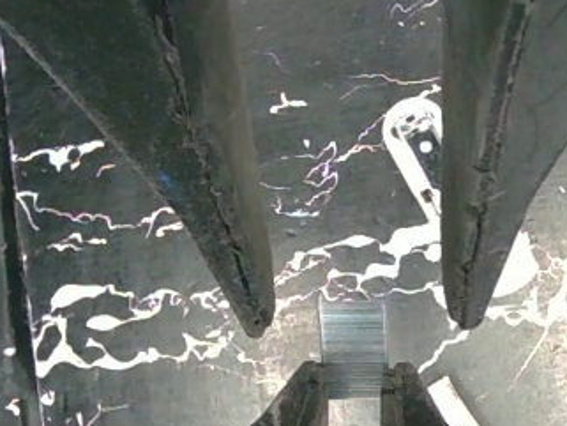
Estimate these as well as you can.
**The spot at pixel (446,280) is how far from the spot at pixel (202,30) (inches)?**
~2.6 in.

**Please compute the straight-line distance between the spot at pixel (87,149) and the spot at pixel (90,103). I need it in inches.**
~11.0 in.

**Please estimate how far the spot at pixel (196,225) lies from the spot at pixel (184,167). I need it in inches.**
~0.5 in.

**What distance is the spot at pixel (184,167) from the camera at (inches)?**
~4.2 in.

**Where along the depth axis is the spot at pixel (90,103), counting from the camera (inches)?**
~3.8 in.

